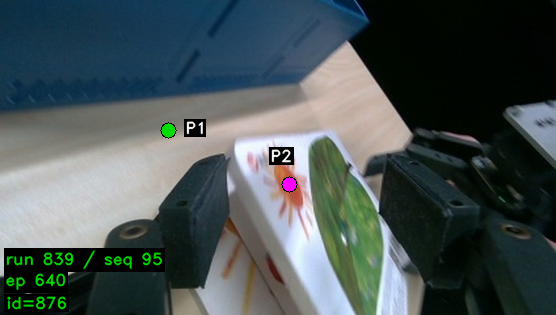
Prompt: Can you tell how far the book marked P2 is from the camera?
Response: 15.6 centimetres

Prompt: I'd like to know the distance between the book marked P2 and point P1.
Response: 7.4 centimetres

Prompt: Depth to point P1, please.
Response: 15.8 centimetres

